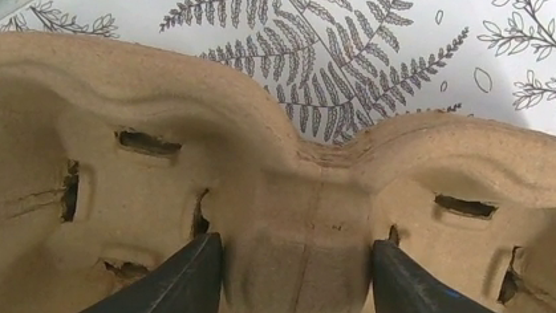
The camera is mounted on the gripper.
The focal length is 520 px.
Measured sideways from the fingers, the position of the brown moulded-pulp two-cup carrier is 0.075 meters left.
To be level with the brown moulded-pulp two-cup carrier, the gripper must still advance 0.030 meters.
